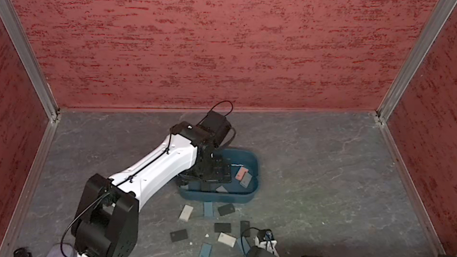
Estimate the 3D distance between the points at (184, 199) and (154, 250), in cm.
16.8
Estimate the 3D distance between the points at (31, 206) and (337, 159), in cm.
94.5
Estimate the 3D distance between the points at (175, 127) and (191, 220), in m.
0.372
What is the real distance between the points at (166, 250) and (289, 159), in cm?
47.9
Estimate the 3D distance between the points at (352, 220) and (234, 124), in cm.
47.9
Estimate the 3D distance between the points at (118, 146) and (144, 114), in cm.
16.3
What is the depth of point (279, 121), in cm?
121.1
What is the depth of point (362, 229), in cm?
95.2
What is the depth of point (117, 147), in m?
1.134
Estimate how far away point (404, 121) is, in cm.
115.2
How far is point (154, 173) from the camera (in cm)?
58.7
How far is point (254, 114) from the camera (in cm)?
123.5
